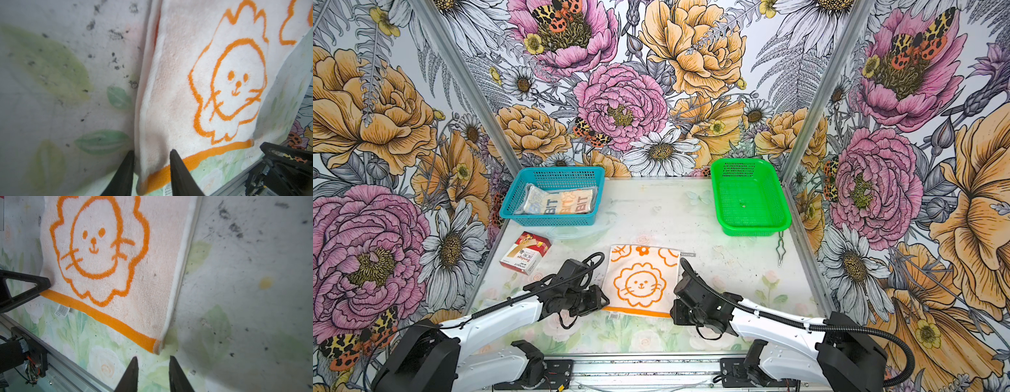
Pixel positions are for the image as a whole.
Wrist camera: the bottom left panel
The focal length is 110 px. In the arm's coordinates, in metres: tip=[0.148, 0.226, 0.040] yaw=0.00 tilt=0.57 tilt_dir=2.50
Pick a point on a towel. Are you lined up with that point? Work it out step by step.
Towel: at (152, 281)
Where the gripper would land: (164, 345)
Error right in the picture ~ -0.013 m
Error up in the picture ~ 0.065 m
Picture right, in the arm's axes = (cos(yaw), sin(yaw)) = (cos(0.00), sin(0.00)) = (1.000, 0.000)
Picture up, in the arm's axes = (-sin(yaw), cos(yaw)) = (0.000, 1.000)
Move = error right * picture right + error up * picture up = -0.013 * (1.000, 0.000) + 0.065 * (0.000, 1.000) = (-0.013, 0.065) m
New position = tip + move = (0.148, 0.226) + (-0.013, 0.065) = (0.135, 0.291) m
Length of the move = sqrt((-0.013)**2 + 0.065**2) = 0.066 m
Lined up (within 0.02 m)? 0.066 >= 0.02, so no
